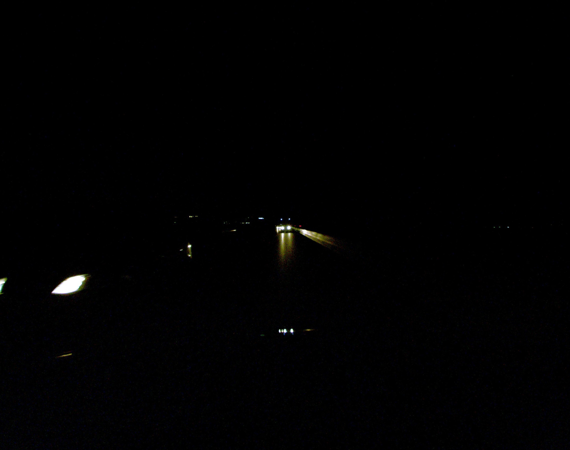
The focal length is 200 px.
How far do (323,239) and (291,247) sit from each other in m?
2.48

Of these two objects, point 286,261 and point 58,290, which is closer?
point 58,290

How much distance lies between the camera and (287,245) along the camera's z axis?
16.1m

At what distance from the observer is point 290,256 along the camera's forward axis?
10.6m

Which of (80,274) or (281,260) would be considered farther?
(281,260)

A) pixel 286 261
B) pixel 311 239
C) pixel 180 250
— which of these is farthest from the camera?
pixel 311 239

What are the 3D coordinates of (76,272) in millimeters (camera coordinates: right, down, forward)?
(-3812, 829, 3641)

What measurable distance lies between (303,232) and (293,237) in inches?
335

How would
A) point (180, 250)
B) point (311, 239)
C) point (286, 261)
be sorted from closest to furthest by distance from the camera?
point (180, 250) < point (286, 261) < point (311, 239)

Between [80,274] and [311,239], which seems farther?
[311,239]

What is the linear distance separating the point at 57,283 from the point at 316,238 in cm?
1681

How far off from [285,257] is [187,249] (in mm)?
5155

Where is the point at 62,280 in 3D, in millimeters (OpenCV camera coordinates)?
(-3825, 904, 3419)

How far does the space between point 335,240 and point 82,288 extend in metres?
10.2

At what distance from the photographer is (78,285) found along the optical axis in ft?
10.8

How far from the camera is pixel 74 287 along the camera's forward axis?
131 inches

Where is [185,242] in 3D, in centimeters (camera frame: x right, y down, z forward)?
(-327, 51, 650)

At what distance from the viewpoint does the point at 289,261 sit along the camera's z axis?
910 cm

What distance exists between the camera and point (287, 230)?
4553 centimetres

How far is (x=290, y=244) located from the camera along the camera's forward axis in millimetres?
17140

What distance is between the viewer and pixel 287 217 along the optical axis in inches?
1858

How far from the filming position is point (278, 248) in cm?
1463

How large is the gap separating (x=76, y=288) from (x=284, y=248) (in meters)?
11.6
